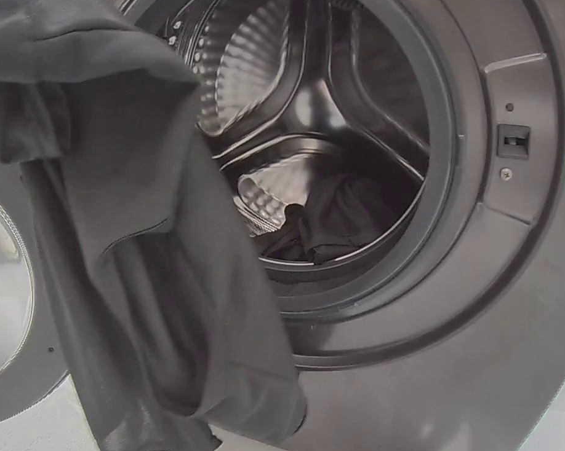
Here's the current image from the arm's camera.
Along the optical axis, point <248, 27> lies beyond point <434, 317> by 23.8 centimeters.
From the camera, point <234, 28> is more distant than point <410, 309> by 23.6 centimeters.
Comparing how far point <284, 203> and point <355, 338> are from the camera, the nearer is point <355, 338>.
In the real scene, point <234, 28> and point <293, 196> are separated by 29.7 centimeters, point to point.
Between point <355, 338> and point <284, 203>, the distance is 33.9 centimeters.
